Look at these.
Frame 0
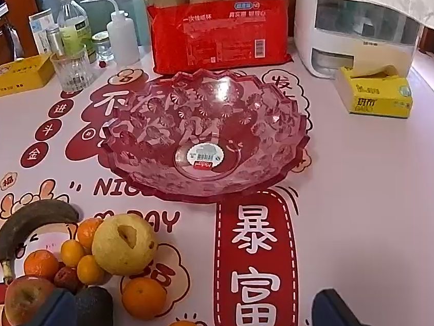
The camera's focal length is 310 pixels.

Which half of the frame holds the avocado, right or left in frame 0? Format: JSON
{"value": "left"}
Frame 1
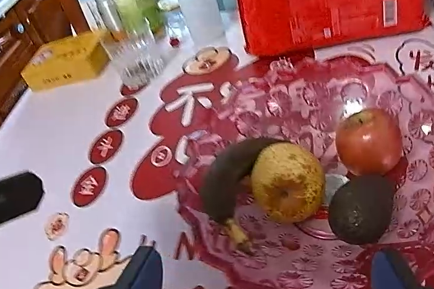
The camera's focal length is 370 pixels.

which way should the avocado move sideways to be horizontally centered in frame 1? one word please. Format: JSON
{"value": "left"}
